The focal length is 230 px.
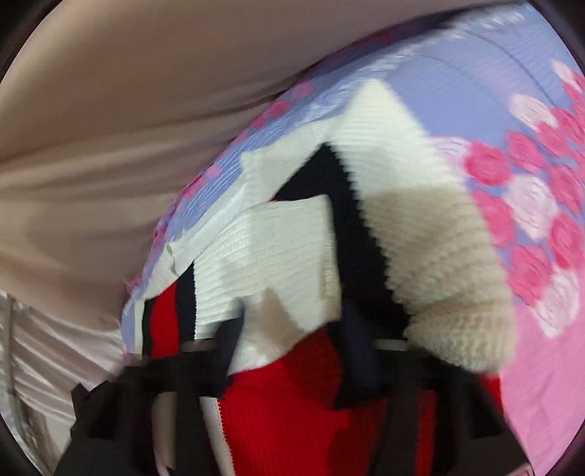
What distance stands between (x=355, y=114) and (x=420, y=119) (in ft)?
0.159

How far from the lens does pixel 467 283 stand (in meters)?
0.078

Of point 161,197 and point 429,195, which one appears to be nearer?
point 429,195

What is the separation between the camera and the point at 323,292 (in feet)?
0.431

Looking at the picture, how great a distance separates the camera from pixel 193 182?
14.83 inches

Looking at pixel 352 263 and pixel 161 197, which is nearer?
pixel 352 263

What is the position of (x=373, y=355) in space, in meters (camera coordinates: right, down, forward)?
(0.031, 0.042, 0.077)

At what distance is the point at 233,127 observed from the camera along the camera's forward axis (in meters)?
0.290

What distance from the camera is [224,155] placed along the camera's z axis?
1.053 feet

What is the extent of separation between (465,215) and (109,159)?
405mm

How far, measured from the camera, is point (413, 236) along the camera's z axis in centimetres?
10.3

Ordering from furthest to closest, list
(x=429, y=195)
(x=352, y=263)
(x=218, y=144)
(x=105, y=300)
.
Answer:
1. (x=105, y=300)
2. (x=218, y=144)
3. (x=352, y=263)
4. (x=429, y=195)

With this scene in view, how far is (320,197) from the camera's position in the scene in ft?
0.484

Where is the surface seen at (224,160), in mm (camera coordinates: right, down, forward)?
(-105, -131, 315)

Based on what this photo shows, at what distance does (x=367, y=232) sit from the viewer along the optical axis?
12.2 cm

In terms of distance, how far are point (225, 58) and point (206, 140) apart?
0.153 meters

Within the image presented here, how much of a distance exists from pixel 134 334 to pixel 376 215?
1.838 ft

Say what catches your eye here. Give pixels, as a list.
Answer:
- sweater (278, 249)
- bed (530, 190)
